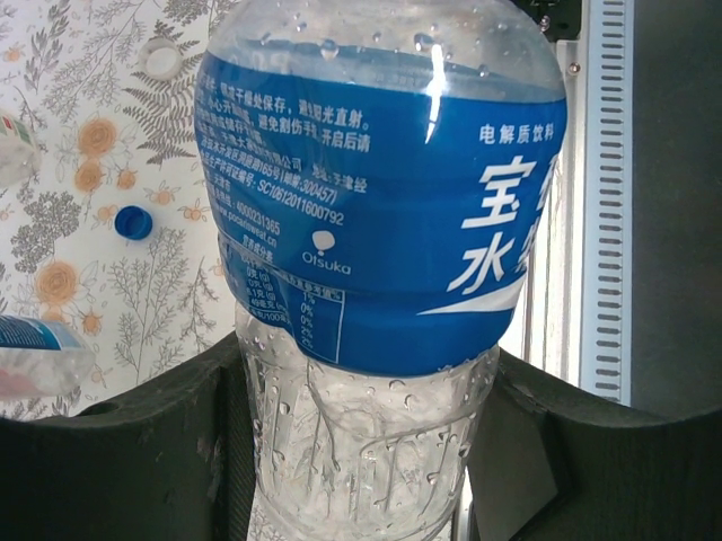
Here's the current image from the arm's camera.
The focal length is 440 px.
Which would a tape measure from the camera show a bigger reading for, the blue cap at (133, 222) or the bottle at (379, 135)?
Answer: the blue cap
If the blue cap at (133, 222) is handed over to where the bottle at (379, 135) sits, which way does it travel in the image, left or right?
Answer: right
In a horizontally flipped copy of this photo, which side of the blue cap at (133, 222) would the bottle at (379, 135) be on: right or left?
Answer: left
